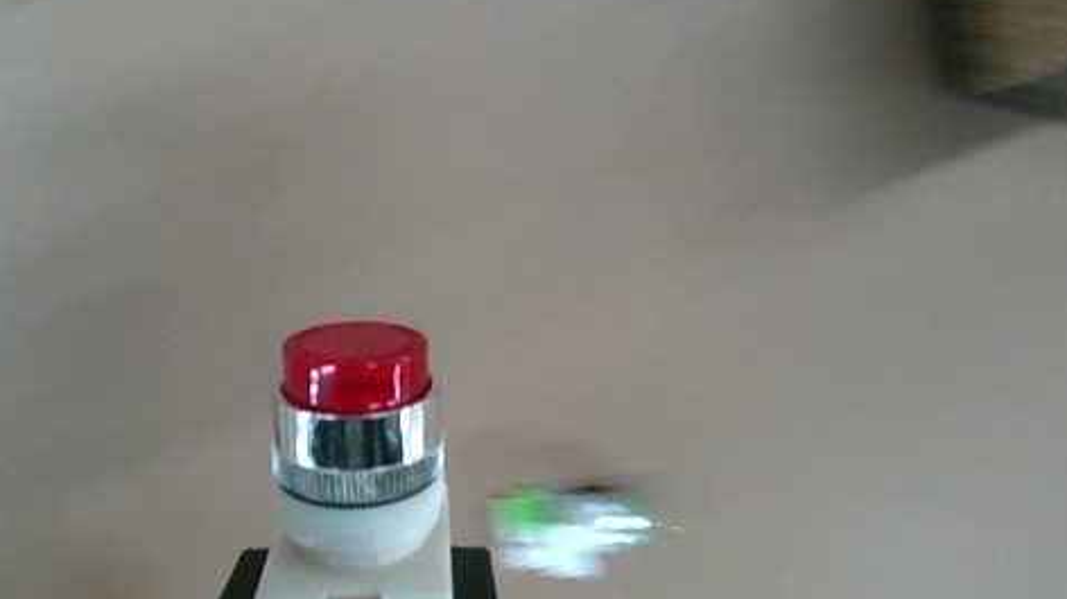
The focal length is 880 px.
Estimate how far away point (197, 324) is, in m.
0.40
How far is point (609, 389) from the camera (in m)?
0.43
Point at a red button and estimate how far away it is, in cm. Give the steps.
Location: (347, 369)
Edge pixels: (283, 368), (426, 368)
Apparent span = 426 - 283 = 143 px
Real span: about 2.4 cm
Distance = focal length * real span / apparent span = 880 * 2.4 / 143 = 14.8 cm
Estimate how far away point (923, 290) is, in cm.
42.3
